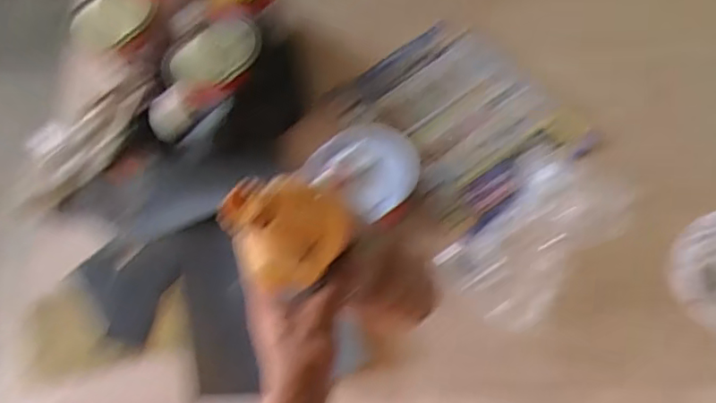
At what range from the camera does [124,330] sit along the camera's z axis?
0.804m

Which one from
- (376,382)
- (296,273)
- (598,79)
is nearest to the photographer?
(296,273)

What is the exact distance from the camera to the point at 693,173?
85.3cm

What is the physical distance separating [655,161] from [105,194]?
81.1 centimetres

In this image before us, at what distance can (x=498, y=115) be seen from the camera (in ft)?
2.867

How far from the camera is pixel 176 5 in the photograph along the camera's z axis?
916 millimetres

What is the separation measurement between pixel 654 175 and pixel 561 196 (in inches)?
8.00

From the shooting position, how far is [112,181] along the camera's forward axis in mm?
888

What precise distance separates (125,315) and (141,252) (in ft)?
0.290

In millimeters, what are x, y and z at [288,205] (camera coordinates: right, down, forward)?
(-48, 3, 410)

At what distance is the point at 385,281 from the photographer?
0.529m

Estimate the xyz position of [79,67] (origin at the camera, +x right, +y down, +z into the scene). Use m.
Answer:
(-0.450, -0.216, 0.961)

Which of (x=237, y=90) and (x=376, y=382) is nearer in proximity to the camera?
(x=376, y=382)

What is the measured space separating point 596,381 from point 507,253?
0.177 meters

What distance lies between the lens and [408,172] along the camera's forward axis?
78.5 centimetres

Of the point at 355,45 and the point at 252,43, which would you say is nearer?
the point at 252,43

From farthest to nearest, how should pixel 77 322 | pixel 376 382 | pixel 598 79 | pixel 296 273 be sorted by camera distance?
pixel 598 79, pixel 77 322, pixel 376 382, pixel 296 273

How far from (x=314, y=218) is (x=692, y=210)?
646 millimetres

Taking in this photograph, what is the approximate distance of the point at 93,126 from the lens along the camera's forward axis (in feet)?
2.958

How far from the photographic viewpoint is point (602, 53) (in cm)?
93.1

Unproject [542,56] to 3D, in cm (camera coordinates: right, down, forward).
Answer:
(29.2, -22.8, 93.8)

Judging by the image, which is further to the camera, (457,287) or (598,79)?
(598,79)

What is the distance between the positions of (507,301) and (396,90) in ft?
1.197
